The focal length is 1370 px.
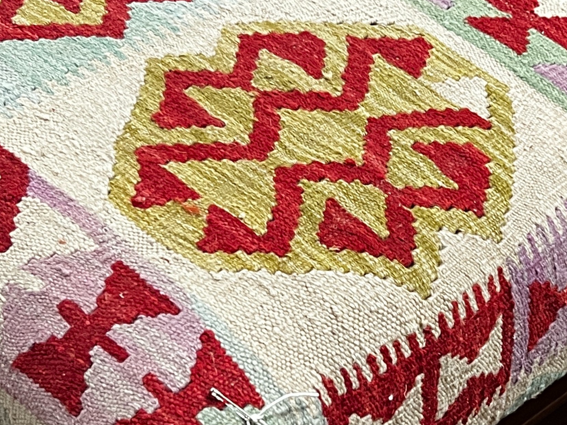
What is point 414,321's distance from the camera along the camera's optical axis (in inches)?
21.0

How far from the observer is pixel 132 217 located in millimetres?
546

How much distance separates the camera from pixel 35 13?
66 centimetres

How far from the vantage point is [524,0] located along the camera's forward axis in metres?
0.68

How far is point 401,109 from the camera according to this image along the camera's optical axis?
24.0 inches

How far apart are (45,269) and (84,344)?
1.7 inches

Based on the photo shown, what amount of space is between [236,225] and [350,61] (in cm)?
13

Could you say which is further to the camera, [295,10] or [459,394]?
[295,10]

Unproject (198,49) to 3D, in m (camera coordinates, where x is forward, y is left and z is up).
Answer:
(0.64, 0.04, 0.08)

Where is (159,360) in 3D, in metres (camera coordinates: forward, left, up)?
(0.49, 0.04, -0.05)

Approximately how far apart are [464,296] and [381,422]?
0.20ft

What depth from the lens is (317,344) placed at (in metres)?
0.51

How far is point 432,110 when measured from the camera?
61cm

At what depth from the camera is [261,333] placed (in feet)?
1.67

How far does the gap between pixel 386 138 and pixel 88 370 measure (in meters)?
0.17

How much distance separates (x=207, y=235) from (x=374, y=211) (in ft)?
0.23

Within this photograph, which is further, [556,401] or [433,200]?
[556,401]

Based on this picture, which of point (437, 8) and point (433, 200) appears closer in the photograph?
point (433, 200)

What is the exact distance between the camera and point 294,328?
20.2 inches

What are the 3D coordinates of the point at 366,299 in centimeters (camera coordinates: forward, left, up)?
(53, -3, -3)

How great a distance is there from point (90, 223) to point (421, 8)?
220 mm
